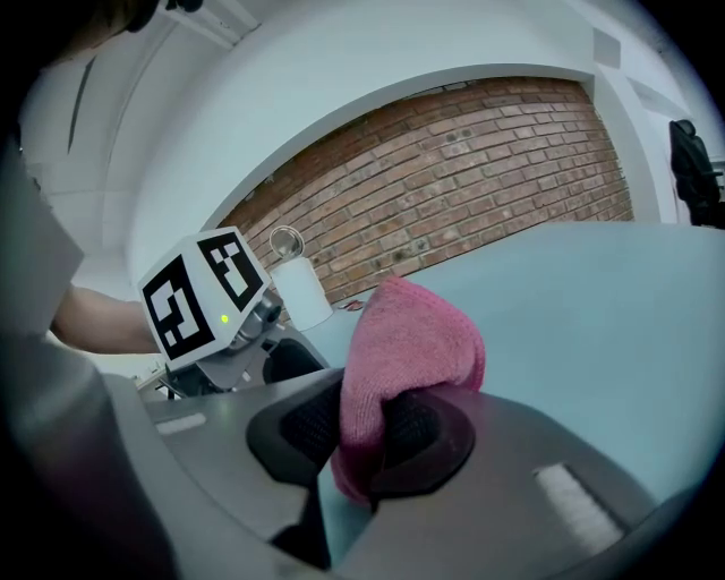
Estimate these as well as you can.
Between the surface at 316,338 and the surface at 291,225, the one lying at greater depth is the surface at 291,225.
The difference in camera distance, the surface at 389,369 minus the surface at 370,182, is -20.8 inches.
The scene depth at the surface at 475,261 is 17.5 inches.
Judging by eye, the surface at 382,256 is 26.0 inches from the camera.
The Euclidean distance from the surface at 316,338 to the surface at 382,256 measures 15.6 inches.
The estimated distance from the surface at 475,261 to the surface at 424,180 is 13.8 inches.
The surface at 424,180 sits 21.9 inches from the camera.
